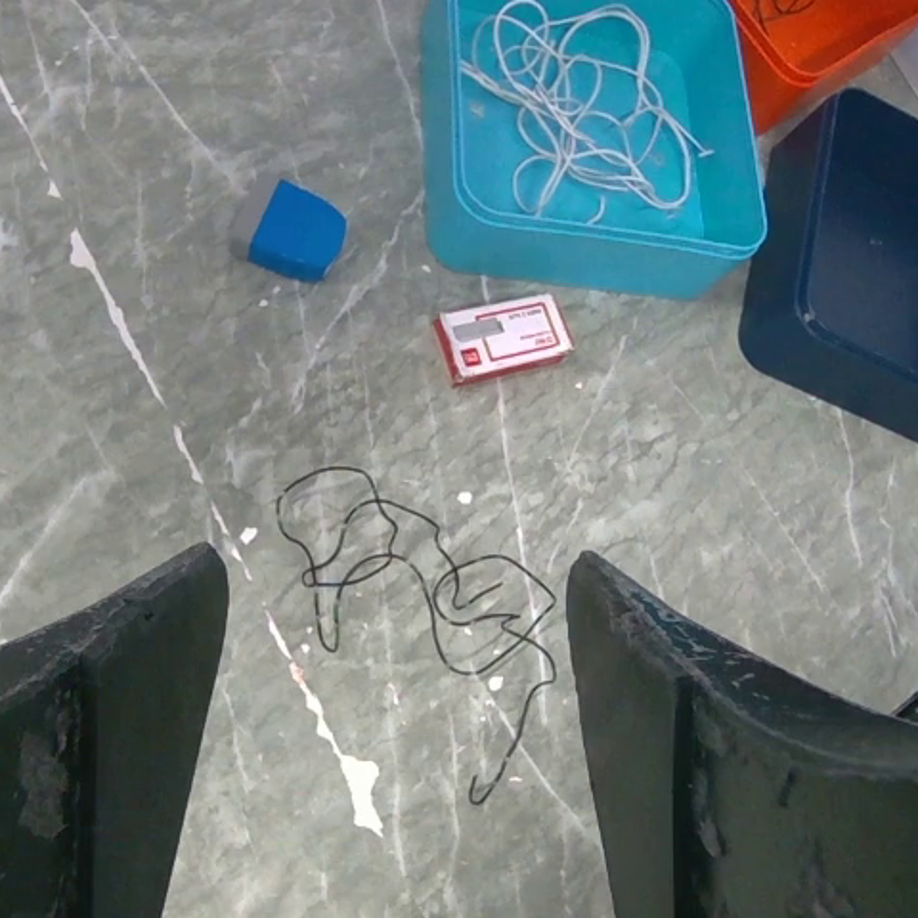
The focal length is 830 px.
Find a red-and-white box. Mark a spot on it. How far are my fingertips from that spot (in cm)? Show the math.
Where the fingertips would meet: pixel (394, 561), depth ~ 14.9 cm
Red-and-white box: pixel (505, 335), depth ~ 44.6 cm
Ahead = object depth - fingertip depth = 44.6 - 14.9 = 29.7 cm
Right of the fingertips ~ 4.8 cm
Down from the fingertips ~ -8.7 cm
Total distance = sqrt(ahead**2 + right**2 + down**2) = sqrt(29.7**2 + 4.8**2 + (-8.7)**2) = 31.3 cm
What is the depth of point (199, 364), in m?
0.411
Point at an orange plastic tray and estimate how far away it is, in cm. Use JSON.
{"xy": [809, 39], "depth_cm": 59.7}
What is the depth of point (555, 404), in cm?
46.2
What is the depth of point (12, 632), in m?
0.357
